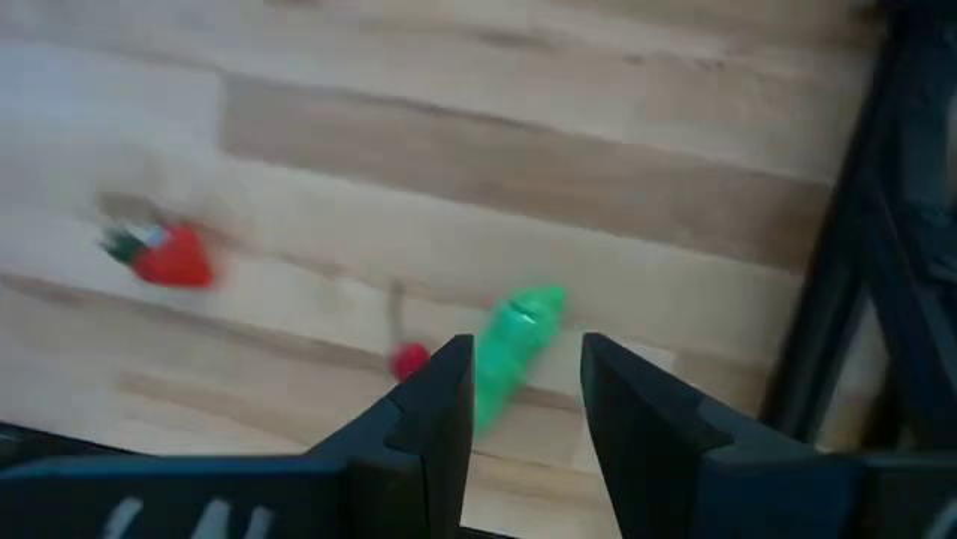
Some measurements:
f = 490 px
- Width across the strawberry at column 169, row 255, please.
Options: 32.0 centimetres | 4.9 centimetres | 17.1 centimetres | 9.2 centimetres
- 4.9 centimetres
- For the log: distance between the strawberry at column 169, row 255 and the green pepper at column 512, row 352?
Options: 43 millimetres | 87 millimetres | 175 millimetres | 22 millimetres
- 175 millimetres
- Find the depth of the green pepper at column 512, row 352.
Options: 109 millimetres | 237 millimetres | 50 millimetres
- 237 millimetres
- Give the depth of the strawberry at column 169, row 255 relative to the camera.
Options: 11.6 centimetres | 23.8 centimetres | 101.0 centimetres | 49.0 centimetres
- 23.8 centimetres
